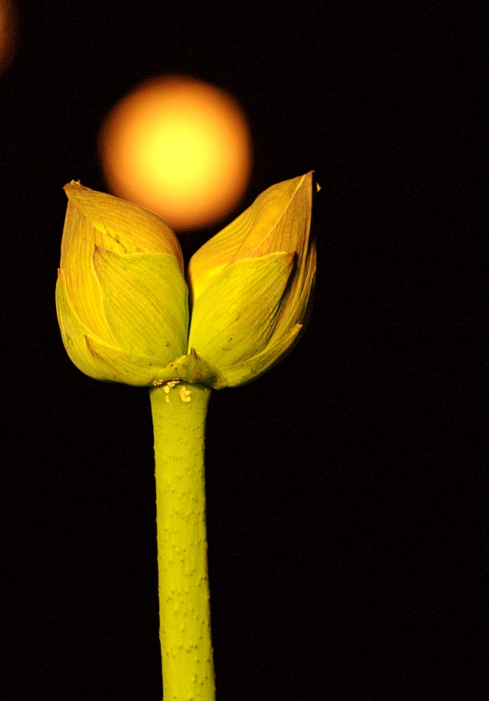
[request] Compared to 0.02 m, is the lotus bud located at (254, 283) wider? (Y/N)
[reply] Y.
[request] Give your best guess for how wide the green sepal located at (240, 309) is.
[reply] Roughly 0.020 m.
[request] Could you estimate how far the lotus bud located at (254, 283) is from the camera?
[reply] Roughly 0.272 m.
[request] The yellow flower bud located at (154, 289) — real length?
[reply] Roughly 0.064 m.
[request] The length of the lotus bud located at (254, 283) is what?
[reply] Roughly 0.053 m.
